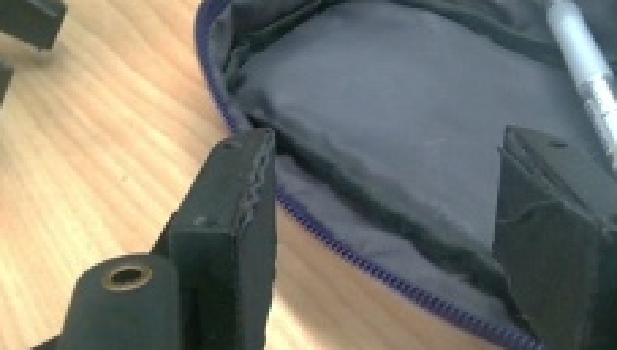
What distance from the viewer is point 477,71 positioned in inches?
8.44

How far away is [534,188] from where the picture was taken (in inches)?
3.32

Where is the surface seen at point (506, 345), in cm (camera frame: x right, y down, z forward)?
(4.3, 3.7, 12.6)

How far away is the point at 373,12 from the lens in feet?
0.795

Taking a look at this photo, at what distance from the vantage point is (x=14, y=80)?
0.878 feet

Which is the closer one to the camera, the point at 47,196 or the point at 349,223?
the point at 349,223

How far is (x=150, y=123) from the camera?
9.30 inches

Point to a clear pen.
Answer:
(596, 96)

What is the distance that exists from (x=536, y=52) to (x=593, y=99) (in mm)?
39

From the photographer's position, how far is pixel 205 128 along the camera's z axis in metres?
0.229

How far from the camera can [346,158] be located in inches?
7.55

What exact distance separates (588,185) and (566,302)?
0.016 metres

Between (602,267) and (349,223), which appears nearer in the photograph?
(602,267)

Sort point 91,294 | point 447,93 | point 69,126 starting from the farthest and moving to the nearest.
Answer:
point 69,126 → point 447,93 → point 91,294

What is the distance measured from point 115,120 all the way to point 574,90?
0.576 feet

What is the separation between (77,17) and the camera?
0.954ft

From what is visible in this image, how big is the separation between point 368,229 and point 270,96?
69 mm

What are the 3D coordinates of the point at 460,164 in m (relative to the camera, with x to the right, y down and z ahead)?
(0.050, -0.004, 0.191)
